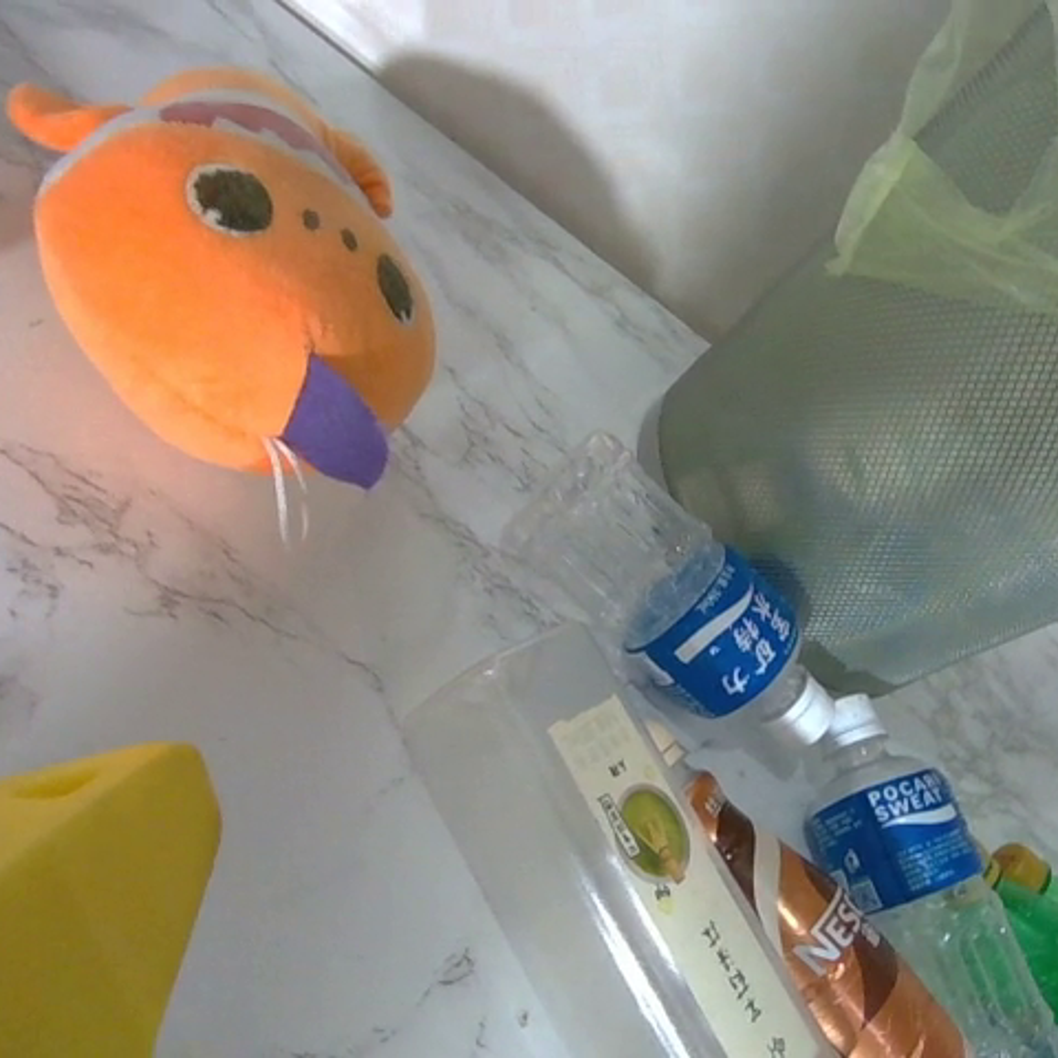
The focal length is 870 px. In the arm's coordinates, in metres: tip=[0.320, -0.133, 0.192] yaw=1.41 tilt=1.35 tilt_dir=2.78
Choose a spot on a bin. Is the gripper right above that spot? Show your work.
Bin: pixel (1039, 375)
Spot straight below the gripper: (126, 1055)
Error right in the image ~ 0.169 m
Error up in the image ~ 0.210 m
Image right, in the arm's axes = (cos(yaw), sin(yaw)) = (cos(1.41), sin(1.41)) = (0.160, 0.987)
Image up, in the arm's axes = (-sin(yaw), cos(yaw)) = (-0.987, 0.160)
Move = error right * image right + error up * image up = 0.169 * (0.160, 0.987) + 0.210 * (-0.987, 0.160) = (-0.180, 0.200) m
New position = tip + move = (0.320, -0.133) + (-0.180, 0.200) = (0.140, 0.067) m
Distance to move = sqrt((-0.180)**2 + 0.200**2) = 0.269 m
Lined up (within 0.02 m)? 0.269 >= 0.02, so no
